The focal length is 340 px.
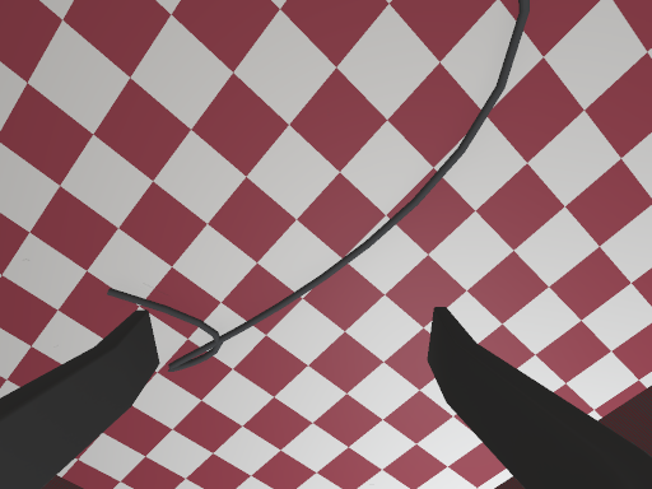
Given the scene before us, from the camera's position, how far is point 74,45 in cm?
16.6

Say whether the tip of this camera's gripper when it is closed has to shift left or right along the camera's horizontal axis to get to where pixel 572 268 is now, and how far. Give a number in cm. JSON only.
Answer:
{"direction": "right", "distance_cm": 16.6}

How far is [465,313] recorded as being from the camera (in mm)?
221

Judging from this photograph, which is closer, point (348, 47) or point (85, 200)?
point (348, 47)

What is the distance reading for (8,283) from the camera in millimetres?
209

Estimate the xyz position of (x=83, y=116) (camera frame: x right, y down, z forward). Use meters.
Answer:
(-0.128, -0.067, 0.177)

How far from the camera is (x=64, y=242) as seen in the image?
0.200 m

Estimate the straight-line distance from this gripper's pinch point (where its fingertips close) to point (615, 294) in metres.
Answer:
0.222

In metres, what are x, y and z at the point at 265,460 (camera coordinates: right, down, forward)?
(-0.048, 0.170, 0.264)

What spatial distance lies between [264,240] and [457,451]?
22.5cm

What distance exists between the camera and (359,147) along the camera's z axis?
0.604 ft

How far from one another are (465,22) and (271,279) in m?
0.172

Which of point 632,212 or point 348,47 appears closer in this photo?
point 348,47

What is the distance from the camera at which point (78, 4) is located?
0.160 meters

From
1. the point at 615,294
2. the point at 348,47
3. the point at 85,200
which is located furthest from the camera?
the point at 615,294

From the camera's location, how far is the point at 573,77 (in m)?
0.174

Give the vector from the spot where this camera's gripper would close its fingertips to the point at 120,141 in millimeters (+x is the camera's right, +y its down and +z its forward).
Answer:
(-100, -88, 62)

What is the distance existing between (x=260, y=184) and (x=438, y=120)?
10.3 centimetres

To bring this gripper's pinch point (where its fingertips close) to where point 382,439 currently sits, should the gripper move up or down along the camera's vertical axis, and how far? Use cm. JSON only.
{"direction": "down", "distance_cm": 11.7}

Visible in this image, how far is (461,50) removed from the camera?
16.9cm

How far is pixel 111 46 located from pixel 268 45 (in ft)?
0.254

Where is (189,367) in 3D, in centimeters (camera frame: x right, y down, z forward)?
(-9.5, 8.5, 23.2)

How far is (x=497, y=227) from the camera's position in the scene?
0.659 ft

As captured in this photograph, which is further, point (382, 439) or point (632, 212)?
point (382, 439)

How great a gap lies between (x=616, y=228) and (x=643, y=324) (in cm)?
7.7

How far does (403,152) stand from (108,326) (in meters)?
0.216

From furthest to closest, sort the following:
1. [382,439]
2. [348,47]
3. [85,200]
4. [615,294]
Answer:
[382,439], [615,294], [85,200], [348,47]
